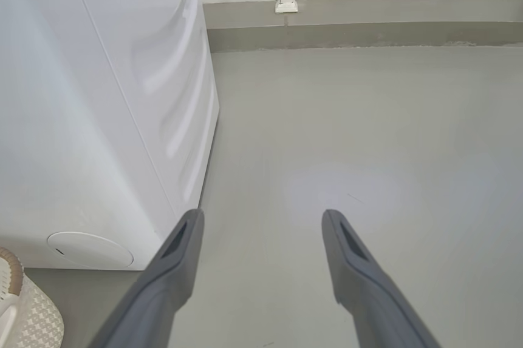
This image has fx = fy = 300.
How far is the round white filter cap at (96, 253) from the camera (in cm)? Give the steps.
Actual size ≈ 10.5 cm
Edges: (47, 241), (132, 262)
Size in the image = sqrt((132 - 47)^2 + (262 - 241)^2) = 88 px
Distance from the camera = focal length * actual size / size in the image = 300 * 10.5 / 88 = 35.8 cm
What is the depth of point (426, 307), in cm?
38.8
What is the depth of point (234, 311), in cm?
39.9
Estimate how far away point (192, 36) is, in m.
0.468
